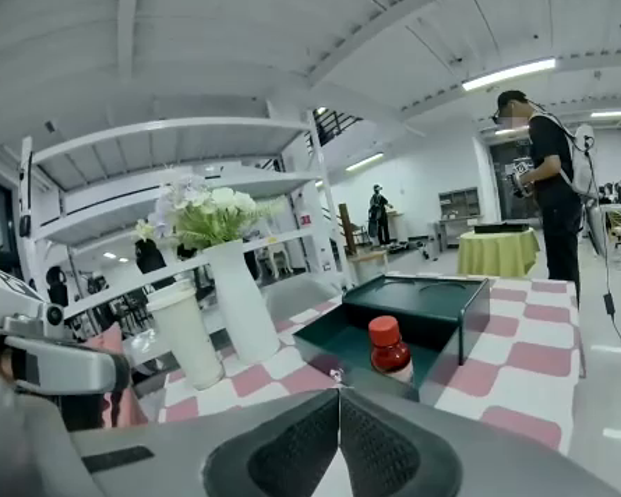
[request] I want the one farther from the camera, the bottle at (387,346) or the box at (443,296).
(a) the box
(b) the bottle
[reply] a
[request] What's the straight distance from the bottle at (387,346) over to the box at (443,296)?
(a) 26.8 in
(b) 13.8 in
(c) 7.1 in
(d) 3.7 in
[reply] c
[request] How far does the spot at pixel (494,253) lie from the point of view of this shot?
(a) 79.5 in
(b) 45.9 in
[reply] b
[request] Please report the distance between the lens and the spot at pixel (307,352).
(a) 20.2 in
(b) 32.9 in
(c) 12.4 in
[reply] c
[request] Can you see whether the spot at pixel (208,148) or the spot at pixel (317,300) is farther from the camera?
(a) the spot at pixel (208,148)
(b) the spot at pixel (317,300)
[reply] a
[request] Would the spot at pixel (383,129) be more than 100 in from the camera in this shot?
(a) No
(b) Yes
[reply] b
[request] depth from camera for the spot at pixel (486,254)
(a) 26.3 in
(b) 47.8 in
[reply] b
